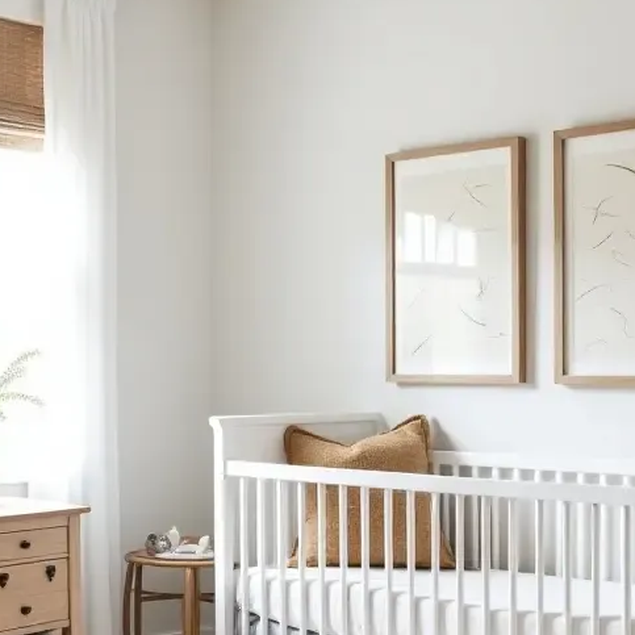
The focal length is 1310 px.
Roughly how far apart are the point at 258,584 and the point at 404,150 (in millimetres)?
1409

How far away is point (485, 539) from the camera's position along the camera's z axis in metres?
3.06

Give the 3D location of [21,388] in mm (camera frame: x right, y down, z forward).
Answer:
(-895, 213, 3926)

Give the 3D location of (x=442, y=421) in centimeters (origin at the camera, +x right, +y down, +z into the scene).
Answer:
(37, 31, 397)

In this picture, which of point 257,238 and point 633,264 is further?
point 257,238

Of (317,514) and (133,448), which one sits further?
(133,448)

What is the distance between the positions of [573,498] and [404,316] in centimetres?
122

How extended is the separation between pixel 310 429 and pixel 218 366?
0.73 m

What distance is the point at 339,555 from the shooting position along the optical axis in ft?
11.7

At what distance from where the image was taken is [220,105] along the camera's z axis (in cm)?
461

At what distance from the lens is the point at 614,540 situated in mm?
3587

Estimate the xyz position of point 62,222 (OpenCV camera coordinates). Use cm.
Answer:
(-77, -28, 394)

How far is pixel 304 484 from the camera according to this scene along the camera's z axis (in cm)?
354

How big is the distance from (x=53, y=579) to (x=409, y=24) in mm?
1979

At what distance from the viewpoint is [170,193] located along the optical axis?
175 inches

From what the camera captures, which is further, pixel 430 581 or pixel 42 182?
pixel 42 182

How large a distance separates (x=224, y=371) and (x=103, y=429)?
26.5 inches

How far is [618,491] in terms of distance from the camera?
2.83 meters

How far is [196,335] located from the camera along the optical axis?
14.8ft

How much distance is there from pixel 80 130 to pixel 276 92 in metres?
0.75

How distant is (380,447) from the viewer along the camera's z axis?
3748 millimetres
